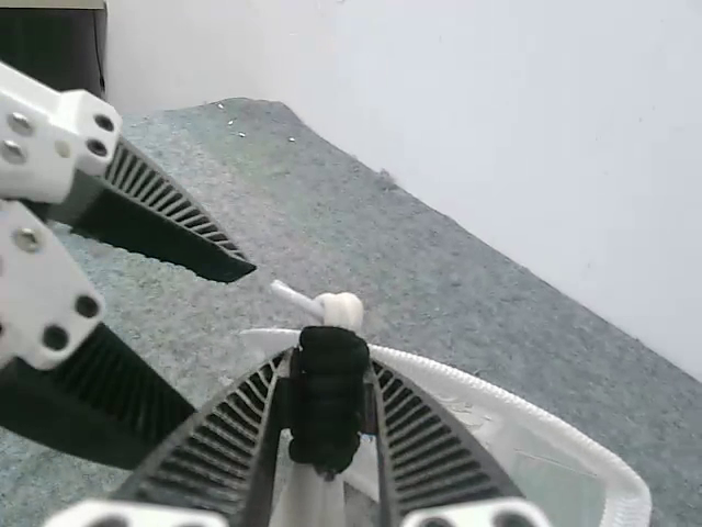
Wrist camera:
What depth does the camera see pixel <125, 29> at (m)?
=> 1.063 m
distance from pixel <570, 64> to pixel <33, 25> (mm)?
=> 1169 mm
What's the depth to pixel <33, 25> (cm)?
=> 109.0 cm
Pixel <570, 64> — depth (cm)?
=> 45.8 cm
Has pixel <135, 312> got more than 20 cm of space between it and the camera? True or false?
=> true
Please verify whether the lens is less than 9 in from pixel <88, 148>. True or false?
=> true
